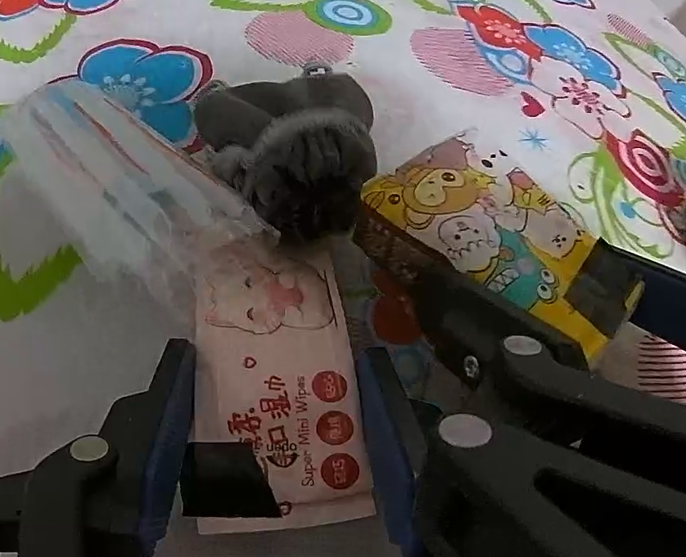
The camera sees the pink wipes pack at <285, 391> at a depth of 118 mm.
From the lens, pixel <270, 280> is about 135 mm away.
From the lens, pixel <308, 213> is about 136 mm away.
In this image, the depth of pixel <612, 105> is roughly 255 mm.
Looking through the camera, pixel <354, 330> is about 148 mm away.
